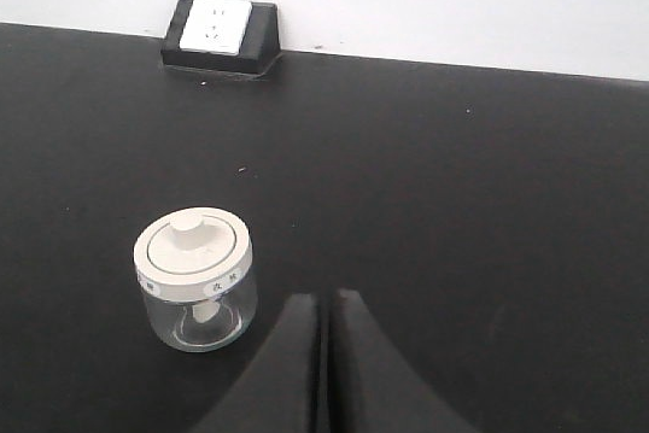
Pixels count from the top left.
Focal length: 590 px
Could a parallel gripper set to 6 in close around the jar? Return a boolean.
true
